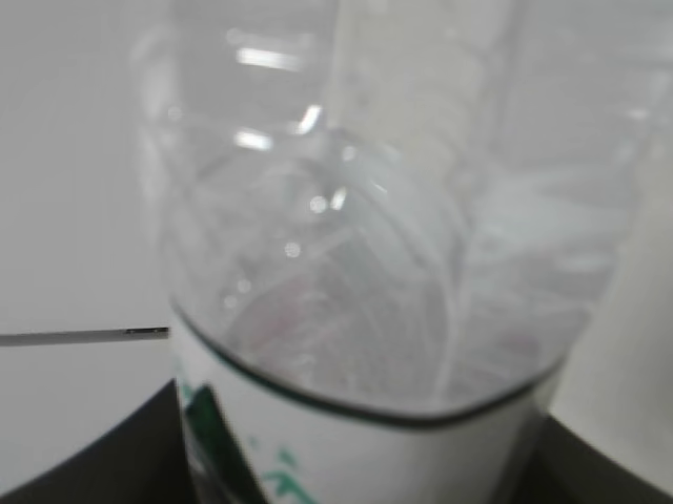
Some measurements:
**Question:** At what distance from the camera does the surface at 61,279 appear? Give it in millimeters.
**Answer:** approx. 328 millimetres

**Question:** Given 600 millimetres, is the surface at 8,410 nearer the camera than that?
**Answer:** yes

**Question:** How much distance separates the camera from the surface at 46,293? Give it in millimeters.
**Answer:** approx. 328 millimetres

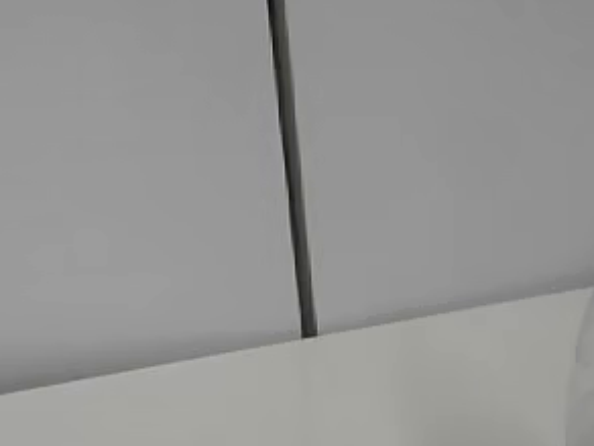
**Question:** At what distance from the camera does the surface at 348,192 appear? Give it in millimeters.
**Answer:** approx. 533 millimetres

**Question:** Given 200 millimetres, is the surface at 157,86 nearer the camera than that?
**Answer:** no

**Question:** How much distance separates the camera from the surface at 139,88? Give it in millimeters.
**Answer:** approx. 489 millimetres

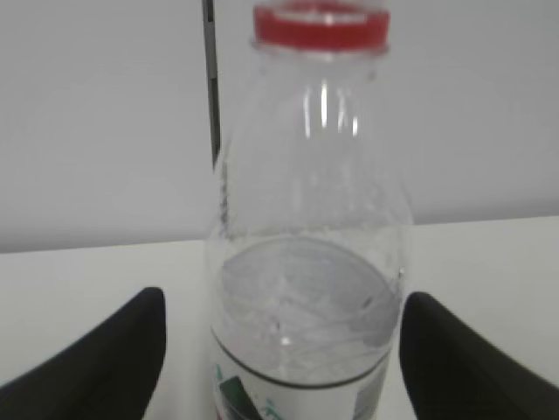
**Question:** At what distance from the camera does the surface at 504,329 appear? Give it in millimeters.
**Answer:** approx. 325 millimetres

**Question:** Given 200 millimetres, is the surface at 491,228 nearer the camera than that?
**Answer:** no

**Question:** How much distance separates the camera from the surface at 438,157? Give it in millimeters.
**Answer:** approx. 415 millimetres

